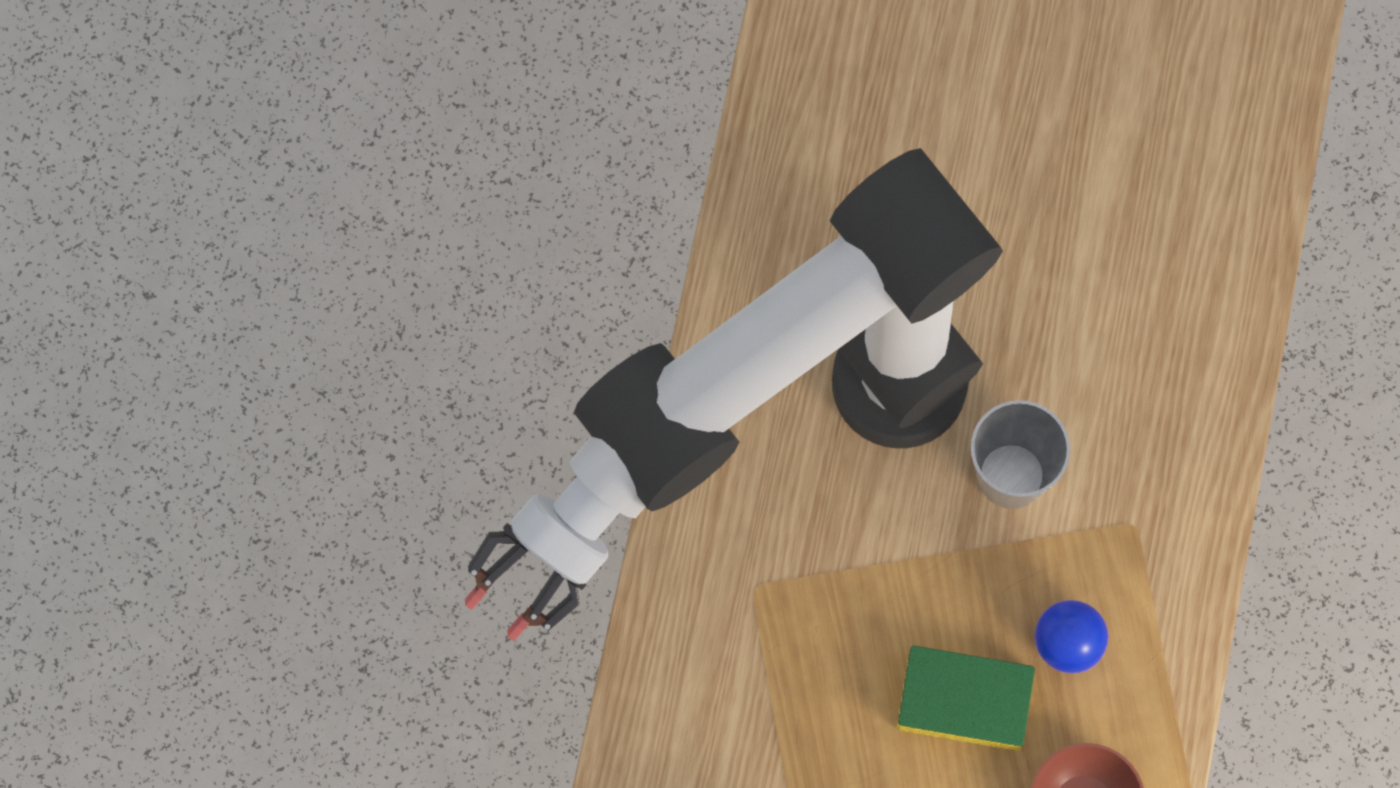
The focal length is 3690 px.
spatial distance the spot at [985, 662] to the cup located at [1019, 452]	0.7 feet
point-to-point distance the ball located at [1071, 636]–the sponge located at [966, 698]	0.4 feet
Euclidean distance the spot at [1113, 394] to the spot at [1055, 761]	1.2 feet
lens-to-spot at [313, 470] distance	13.4 feet
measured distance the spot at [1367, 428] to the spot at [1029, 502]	2.7 feet
